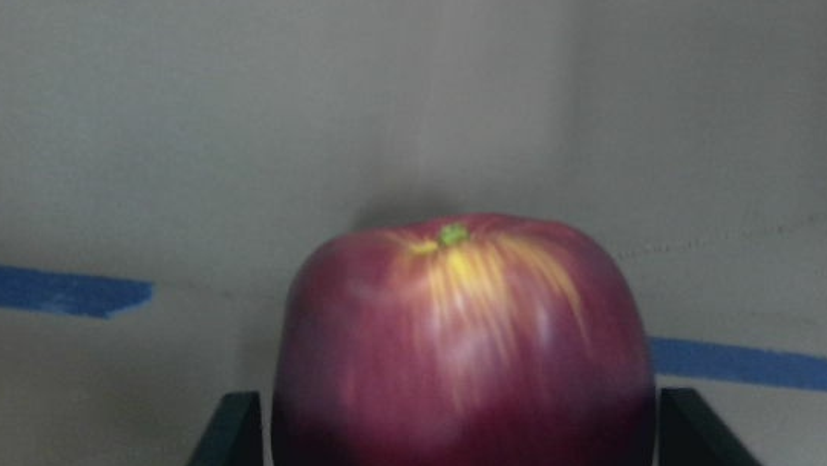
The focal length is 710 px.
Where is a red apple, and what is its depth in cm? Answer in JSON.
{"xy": [466, 379], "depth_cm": 12.3}
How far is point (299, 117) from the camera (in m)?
0.174
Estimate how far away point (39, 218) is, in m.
0.167
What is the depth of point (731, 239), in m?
0.190
